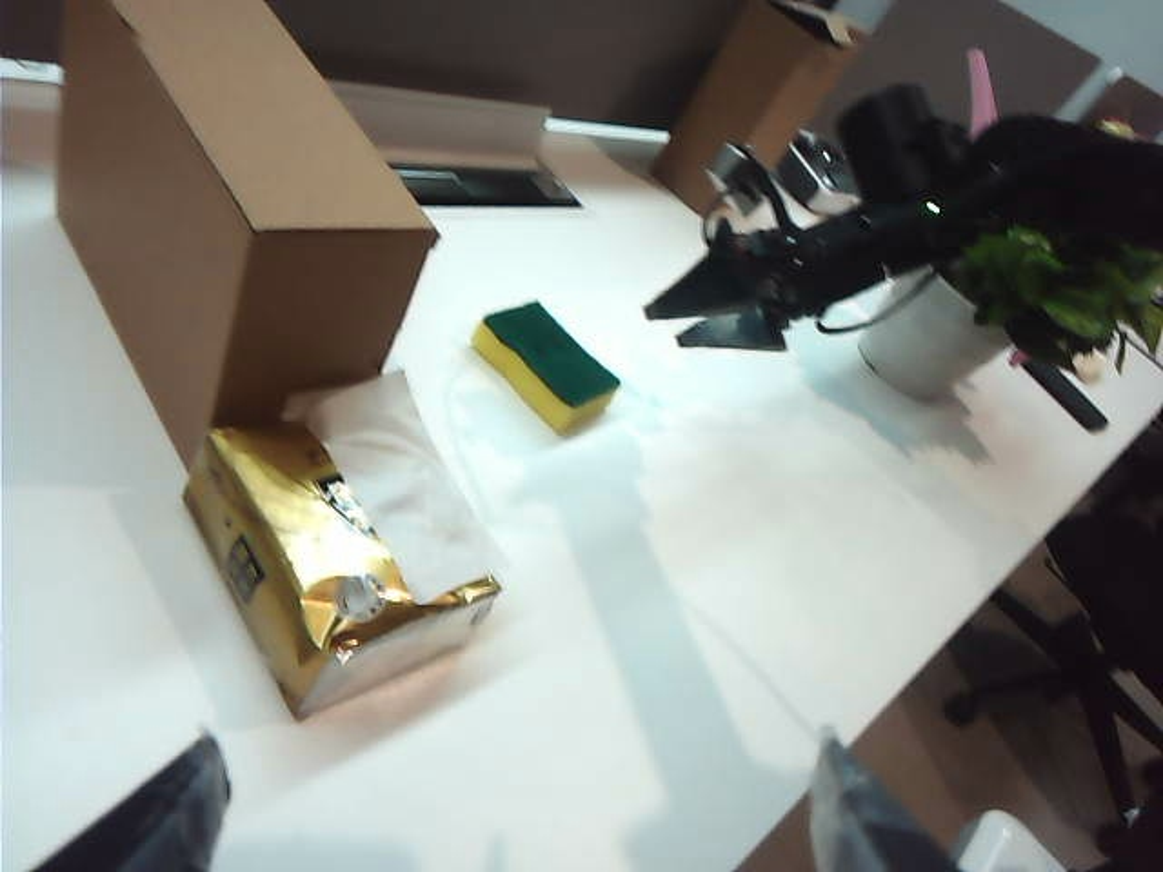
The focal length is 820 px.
What would the coordinates of the sponge be in the camera's reference frame (x right, y up, z backward), in cm? -> (-5.3, 7.0, -62.8)
Where in 3D space is the tissue pack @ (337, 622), relative to the camera? Use the camera axes x right, y up, z backward and give the answer in cm. -> (-11.4, -8.1, -36.4)
